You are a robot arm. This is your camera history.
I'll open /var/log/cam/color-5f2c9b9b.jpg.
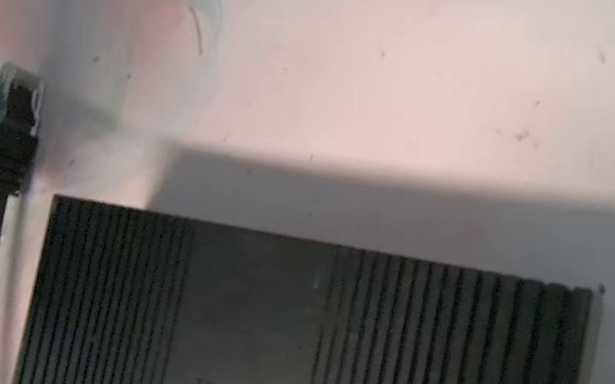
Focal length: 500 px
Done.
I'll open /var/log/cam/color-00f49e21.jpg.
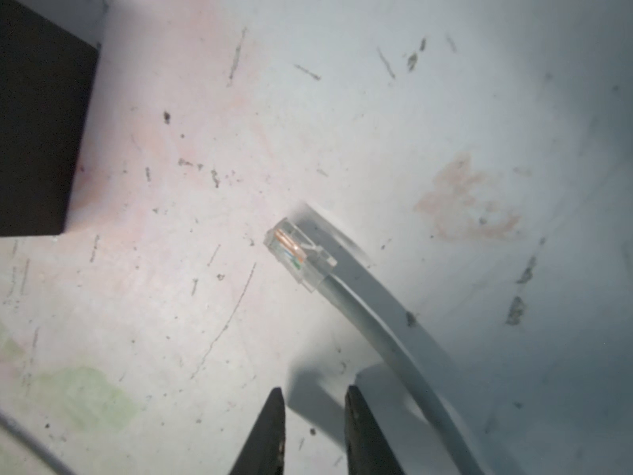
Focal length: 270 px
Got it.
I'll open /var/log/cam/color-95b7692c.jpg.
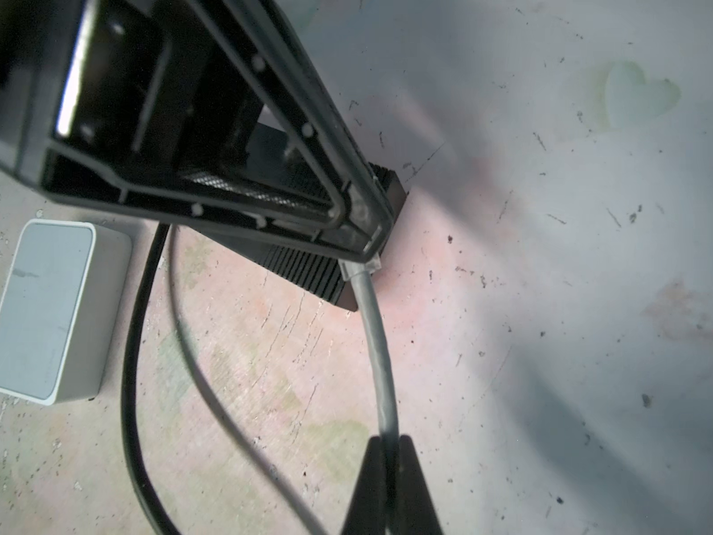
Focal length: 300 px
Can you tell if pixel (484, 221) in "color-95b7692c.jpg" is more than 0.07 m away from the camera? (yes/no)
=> yes
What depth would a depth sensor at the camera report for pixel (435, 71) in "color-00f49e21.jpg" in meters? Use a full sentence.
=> Relative to the camera, pixel (435, 71) in "color-00f49e21.jpg" sits at a depth of 0.084 m.
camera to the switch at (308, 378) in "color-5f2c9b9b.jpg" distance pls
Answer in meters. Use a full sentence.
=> The switch at (308, 378) in "color-5f2c9b9b.jpg" is at a depth of 0.098 m.
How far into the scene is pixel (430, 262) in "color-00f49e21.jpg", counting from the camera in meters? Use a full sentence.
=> From where the picture was taken, pixel (430, 262) in "color-00f49e21.jpg" is about 0.089 m away.
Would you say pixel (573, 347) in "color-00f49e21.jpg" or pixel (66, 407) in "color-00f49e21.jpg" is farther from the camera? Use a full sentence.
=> Out of pixel (573, 347) in "color-00f49e21.jpg" and pixel (66, 407) in "color-00f49e21.jpg", the one further from the camera is pixel (66, 407) in "color-00f49e21.jpg".
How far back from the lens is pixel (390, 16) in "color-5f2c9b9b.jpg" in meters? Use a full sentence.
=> The photo places pixel (390, 16) in "color-5f2c9b9b.jpg" at a depth of 0.143 m.
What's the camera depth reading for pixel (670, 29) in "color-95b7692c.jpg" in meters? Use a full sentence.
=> In camera coordinates, pixel (670, 29) in "color-95b7692c.jpg" has a depth of 0.140 m.
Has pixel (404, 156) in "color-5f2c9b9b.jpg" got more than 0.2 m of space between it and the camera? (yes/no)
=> no
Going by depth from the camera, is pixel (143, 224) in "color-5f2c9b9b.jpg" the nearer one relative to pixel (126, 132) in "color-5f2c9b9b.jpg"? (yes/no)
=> yes
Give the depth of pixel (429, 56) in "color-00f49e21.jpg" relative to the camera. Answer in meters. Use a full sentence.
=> From the lens, pixel (429, 56) in "color-00f49e21.jpg" is about 0.084 m away.
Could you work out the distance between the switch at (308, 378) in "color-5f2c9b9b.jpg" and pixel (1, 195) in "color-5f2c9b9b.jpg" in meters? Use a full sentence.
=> The segment joining the switch at (308, 378) in "color-5f2c9b9b.jpg" and pixel (1, 195) in "color-5f2c9b9b.jpg" has a length of 0.161 m.
